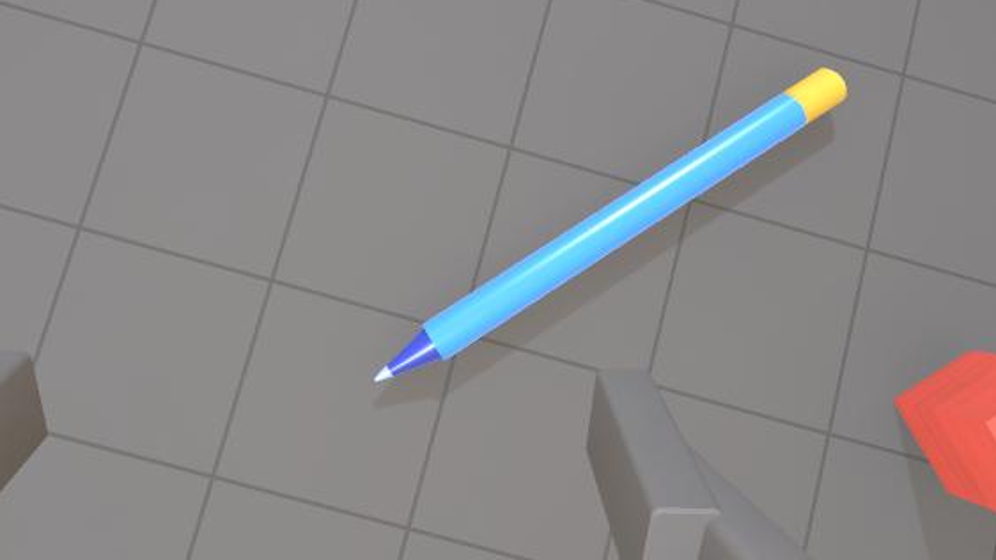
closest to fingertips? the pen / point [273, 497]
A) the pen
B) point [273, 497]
B)
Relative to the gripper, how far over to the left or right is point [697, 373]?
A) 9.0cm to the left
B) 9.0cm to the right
B)
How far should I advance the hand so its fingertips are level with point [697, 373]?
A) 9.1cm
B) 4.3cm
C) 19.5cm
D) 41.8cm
B)
